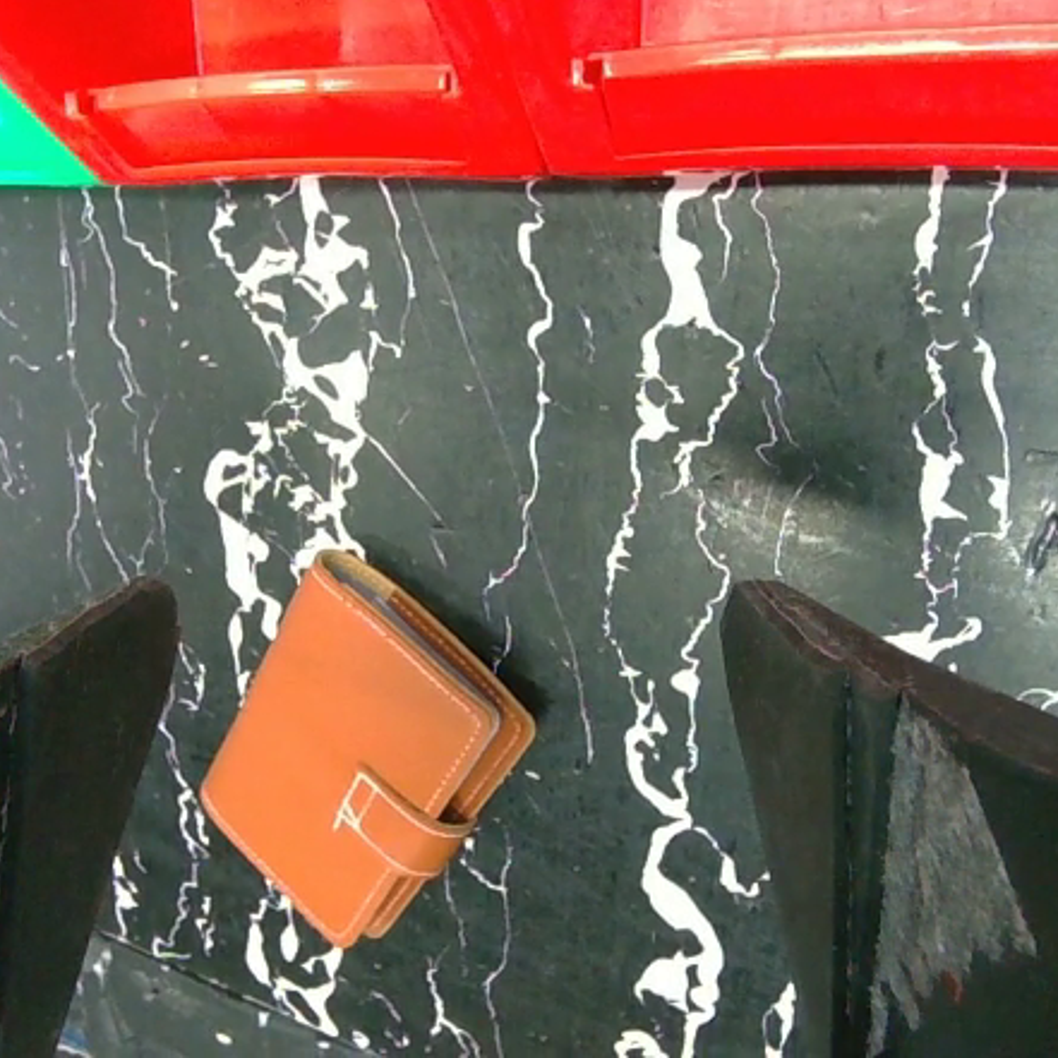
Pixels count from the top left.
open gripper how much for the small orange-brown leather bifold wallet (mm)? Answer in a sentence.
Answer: My estimate is 78 mm.
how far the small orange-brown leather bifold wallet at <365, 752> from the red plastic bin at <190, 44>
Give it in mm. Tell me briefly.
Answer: About 196 mm apart.
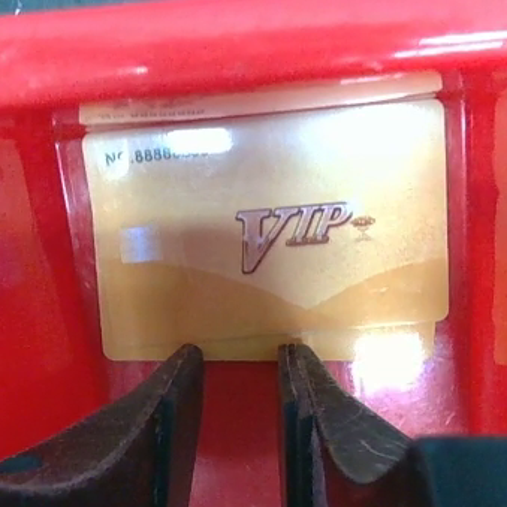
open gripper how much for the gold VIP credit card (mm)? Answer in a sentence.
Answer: My estimate is 54 mm.
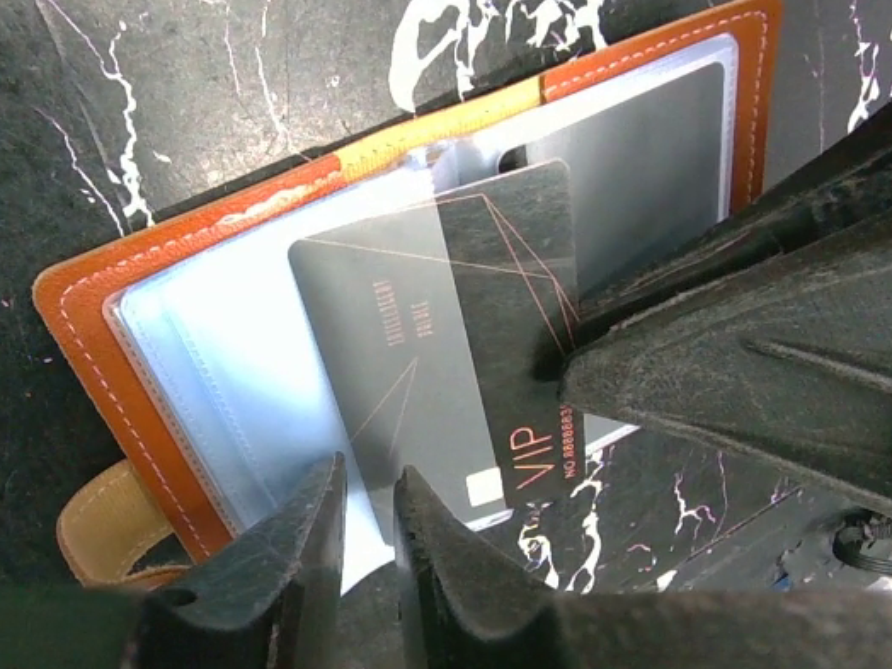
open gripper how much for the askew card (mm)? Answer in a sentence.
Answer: My estimate is 54 mm.
